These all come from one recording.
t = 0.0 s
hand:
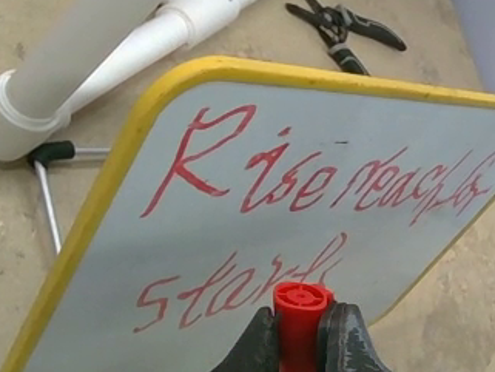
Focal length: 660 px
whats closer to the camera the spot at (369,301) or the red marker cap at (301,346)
the red marker cap at (301,346)
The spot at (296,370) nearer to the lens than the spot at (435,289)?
yes
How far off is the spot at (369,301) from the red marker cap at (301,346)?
31 cm
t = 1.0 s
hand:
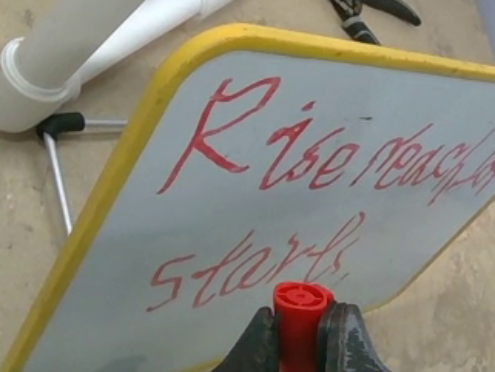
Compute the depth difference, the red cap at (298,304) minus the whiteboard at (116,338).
-14 cm
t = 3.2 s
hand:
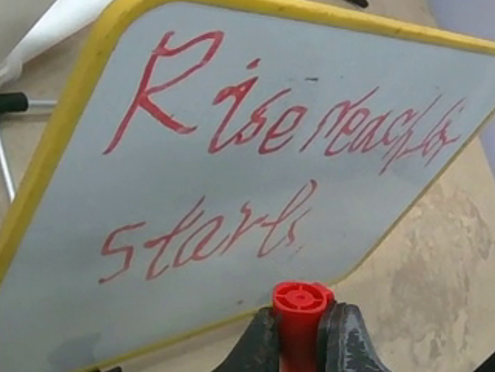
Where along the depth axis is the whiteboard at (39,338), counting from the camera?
28 cm
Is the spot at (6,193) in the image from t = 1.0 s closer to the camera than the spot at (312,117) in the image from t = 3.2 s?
no
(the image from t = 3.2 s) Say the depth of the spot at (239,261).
34 cm
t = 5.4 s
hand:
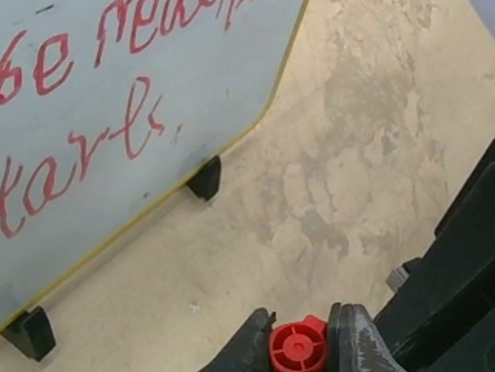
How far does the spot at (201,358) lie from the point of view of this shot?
42 cm
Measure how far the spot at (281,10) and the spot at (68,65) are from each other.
17 cm
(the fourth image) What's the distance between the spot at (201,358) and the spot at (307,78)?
26 cm
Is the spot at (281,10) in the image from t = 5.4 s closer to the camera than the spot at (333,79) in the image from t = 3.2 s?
no
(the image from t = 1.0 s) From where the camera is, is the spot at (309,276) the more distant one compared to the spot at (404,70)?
yes
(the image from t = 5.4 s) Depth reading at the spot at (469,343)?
19 cm
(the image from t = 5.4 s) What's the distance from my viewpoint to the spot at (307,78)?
56 cm
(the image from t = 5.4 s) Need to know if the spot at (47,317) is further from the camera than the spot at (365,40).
no
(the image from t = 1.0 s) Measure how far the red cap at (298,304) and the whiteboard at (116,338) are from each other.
16 cm
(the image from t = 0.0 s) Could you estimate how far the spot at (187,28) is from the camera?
47 cm
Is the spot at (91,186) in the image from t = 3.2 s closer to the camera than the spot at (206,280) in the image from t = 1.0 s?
yes
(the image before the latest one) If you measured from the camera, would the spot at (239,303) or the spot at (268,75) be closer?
the spot at (268,75)
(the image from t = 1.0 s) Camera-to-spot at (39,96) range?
32 cm
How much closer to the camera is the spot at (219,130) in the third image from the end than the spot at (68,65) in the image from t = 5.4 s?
6 cm
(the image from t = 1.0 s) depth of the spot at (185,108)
18 cm
